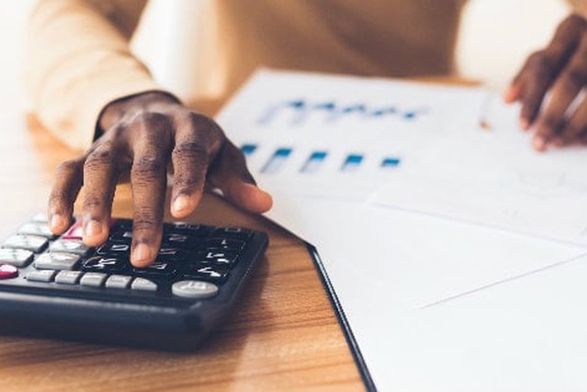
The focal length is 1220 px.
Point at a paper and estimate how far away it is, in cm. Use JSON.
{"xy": [340, 129], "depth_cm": 88.2}
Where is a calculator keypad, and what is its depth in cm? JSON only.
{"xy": [110, 262], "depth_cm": 64.0}
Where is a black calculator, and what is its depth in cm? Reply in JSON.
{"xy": [101, 286], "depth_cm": 61.0}
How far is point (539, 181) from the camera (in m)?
0.790
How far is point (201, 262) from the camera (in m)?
0.643
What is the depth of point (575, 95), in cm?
89.7
